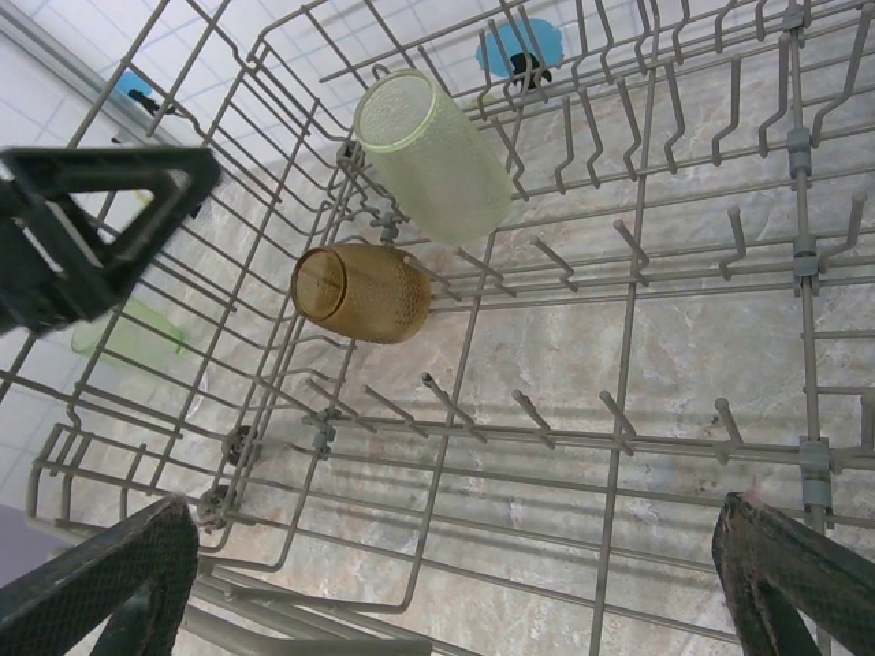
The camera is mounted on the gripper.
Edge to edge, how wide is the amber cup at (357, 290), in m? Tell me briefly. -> The physical width of the amber cup at (357, 290) comes out to 0.064 m.
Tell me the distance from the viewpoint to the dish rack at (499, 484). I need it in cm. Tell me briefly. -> The depth of the dish rack at (499, 484) is 34.5 cm.
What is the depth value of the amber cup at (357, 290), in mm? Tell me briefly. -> The range from the camera to the amber cup at (357, 290) is 344 mm.
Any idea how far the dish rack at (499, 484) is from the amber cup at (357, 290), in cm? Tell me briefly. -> Straight-line distance, the dish rack at (499, 484) to the amber cup at (357, 290): 15.5 cm.
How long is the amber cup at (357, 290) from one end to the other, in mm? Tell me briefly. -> At its longest, the amber cup at (357, 290) measures roughly 97 mm.
